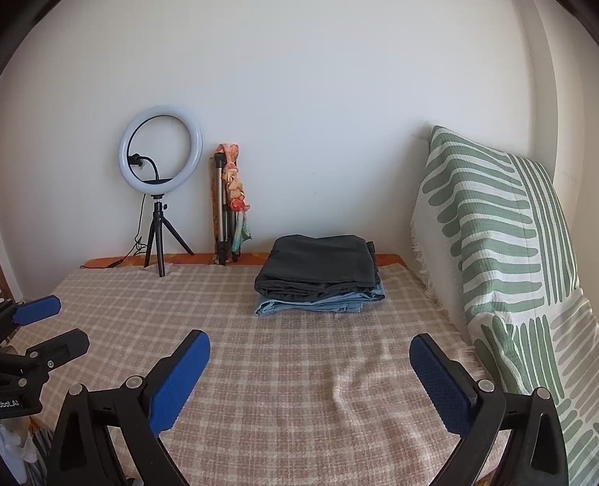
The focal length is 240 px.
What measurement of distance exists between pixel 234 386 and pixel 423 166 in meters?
0.719

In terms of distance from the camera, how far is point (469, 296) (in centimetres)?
41.6

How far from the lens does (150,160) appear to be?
1.824ft

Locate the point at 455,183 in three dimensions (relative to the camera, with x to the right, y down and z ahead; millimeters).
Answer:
(375, -153, 487)

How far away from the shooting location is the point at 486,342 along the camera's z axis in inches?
13.55

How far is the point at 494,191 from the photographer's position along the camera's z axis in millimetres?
458

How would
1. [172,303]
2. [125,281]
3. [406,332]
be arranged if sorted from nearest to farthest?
1. [406,332]
2. [172,303]
3. [125,281]

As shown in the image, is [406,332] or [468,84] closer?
[406,332]

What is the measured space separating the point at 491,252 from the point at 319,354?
422 mm

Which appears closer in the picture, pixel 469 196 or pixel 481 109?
pixel 469 196

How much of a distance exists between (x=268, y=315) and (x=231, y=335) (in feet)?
0.290

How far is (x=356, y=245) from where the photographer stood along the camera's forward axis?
0.554 metres

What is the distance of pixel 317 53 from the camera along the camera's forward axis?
1.634 feet

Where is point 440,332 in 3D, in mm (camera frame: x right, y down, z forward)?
(287, 178, 406)

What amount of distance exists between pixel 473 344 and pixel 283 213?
23.02 inches

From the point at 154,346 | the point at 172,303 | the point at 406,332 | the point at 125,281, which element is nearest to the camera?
the point at 154,346

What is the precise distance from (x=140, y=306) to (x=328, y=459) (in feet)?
1.644

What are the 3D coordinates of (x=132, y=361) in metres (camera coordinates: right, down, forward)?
(-0.308, 0.208, 0.324)

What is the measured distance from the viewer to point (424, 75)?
1.667ft

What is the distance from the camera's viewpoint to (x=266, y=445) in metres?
0.225

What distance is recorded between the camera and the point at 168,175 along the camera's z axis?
1.995ft

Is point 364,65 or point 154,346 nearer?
point 154,346

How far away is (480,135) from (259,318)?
84.6cm
